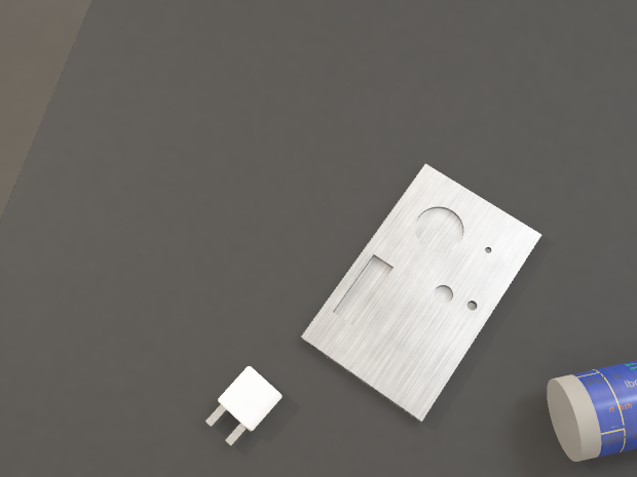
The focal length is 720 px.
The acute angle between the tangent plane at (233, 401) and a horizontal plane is 0°.
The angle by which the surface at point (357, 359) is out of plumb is 90°.
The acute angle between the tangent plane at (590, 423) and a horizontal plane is 13°.
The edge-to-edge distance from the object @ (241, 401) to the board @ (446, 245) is 4 centimetres.
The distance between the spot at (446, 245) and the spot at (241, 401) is 22 centimetres.
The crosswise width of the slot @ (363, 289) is 2 centimetres.
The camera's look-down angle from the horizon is 71°.
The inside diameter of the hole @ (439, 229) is 4 centimetres.
